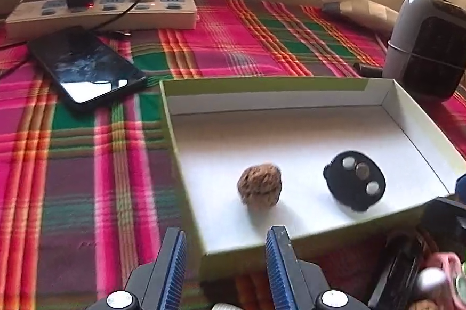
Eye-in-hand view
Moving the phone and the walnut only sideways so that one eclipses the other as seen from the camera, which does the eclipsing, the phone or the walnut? The walnut.
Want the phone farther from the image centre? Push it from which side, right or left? Right.
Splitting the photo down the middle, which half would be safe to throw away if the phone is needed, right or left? Right.
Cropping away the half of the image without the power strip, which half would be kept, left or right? Left.
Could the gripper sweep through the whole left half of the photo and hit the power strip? Yes.
